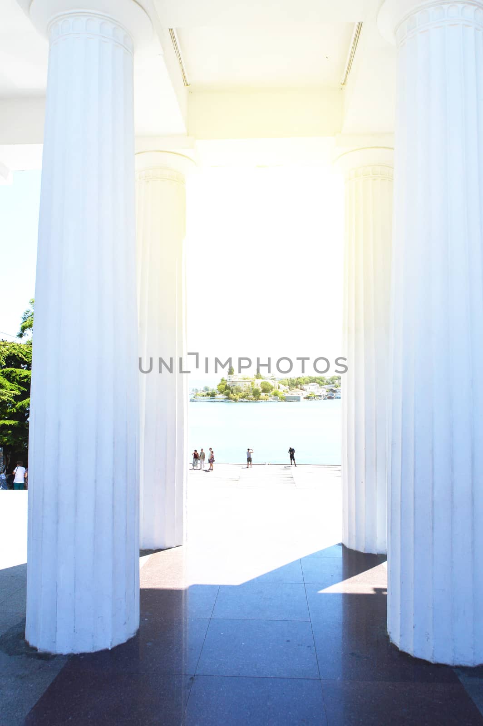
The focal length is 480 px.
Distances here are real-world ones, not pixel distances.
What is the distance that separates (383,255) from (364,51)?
357 cm

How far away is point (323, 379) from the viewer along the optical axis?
78.1 metres

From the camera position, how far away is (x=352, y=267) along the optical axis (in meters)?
9.57

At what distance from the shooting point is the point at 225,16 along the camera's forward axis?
6.52m

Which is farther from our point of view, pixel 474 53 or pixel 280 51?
pixel 280 51

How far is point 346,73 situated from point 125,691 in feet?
32.1

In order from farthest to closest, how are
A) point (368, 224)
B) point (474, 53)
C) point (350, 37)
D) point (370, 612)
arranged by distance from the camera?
point (368, 224), point (350, 37), point (370, 612), point (474, 53)

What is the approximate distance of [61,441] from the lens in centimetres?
530

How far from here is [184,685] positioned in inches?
185

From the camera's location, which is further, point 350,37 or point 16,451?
point 16,451

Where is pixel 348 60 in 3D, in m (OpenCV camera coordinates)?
(1.85, -5.22, 8.33)

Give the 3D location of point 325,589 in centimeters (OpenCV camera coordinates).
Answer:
(125, 337, 720)

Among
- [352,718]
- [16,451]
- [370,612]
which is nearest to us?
[352,718]

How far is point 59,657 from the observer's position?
5160mm

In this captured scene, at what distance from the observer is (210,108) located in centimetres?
931

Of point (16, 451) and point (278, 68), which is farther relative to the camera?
point (16, 451)

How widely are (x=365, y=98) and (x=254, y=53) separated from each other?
2.10m

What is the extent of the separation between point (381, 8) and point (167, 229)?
5.16 meters

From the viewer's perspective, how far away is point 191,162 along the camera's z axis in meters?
9.40

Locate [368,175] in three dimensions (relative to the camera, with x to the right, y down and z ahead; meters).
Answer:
(2.47, -3.65, 9.41)

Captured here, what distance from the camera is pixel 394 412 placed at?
18.4 ft

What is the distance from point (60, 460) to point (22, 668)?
2.12 meters

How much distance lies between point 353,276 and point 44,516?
6.96 metres
